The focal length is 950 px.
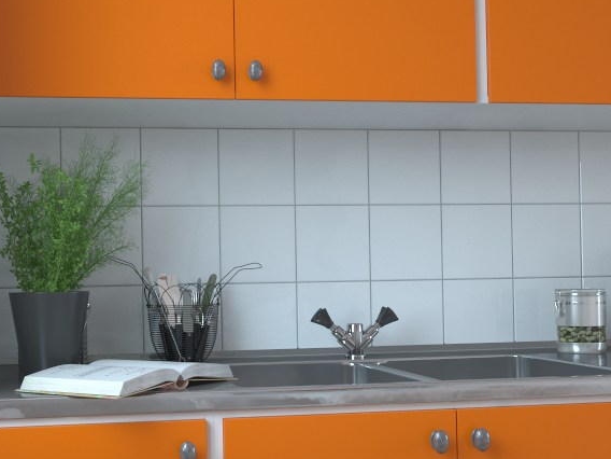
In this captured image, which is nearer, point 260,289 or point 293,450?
point 293,450

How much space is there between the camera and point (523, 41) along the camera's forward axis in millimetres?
2103

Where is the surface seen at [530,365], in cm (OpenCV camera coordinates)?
(51, 31, 221)

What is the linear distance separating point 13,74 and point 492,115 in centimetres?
108

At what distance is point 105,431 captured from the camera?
153 cm

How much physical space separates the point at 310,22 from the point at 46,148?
26.8 inches

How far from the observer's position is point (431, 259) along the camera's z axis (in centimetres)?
241

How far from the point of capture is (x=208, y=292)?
2181 millimetres

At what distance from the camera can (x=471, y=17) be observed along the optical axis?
81.7 inches

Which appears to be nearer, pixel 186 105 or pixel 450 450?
pixel 450 450

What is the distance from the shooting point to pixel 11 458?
1.48 meters

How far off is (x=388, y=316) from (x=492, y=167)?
1.65 feet

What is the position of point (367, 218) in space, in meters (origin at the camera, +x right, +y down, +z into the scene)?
(0.15, -0.03, 2.37)

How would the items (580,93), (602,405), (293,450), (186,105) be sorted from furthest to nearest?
(580,93)
(186,105)
(602,405)
(293,450)

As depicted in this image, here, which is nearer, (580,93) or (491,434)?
(491,434)

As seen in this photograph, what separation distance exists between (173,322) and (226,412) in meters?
0.49

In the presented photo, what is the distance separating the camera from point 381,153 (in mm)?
2390

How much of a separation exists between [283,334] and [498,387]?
71cm

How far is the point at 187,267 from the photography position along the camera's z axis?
225 cm

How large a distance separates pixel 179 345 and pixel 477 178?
88 cm

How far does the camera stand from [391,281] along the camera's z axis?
7.81ft

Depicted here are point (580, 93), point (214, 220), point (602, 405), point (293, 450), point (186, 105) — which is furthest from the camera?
point (214, 220)

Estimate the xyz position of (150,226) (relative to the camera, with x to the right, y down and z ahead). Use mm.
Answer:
(-367, -7, 2230)
